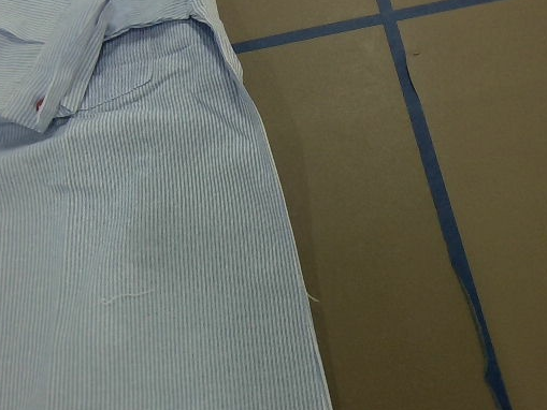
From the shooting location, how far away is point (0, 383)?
305mm

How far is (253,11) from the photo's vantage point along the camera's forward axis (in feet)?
1.261

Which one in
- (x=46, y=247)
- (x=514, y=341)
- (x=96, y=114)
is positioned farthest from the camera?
(x=96, y=114)

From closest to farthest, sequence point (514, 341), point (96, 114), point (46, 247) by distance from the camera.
1. point (514, 341)
2. point (46, 247)
3. point (96, 114)

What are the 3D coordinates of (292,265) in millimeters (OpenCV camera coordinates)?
(12, 37, 302)

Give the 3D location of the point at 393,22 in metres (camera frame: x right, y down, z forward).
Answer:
(0.089, -0.135, 0.362)

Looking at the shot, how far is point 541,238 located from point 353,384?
0.141 metres

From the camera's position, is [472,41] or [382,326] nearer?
[382,326]

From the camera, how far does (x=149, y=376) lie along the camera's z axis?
29.5 centimetres

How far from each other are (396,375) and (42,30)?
1.197ft

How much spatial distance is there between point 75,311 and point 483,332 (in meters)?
0.243

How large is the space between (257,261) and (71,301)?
11.9 cm

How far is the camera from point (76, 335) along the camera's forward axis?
30.7 centimetres

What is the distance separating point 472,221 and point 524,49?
0.135 metres

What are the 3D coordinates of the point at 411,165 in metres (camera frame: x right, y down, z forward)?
(0.089, -0.026, 0.319)

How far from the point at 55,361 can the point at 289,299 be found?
0.144m

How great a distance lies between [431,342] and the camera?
27.9 centimetres

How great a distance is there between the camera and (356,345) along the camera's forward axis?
0.285 m

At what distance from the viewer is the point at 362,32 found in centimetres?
36.2

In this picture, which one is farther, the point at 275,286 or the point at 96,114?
the point at 96,114

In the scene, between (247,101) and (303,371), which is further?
(247,101)

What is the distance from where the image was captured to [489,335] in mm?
276

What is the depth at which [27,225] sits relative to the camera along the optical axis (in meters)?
0.342
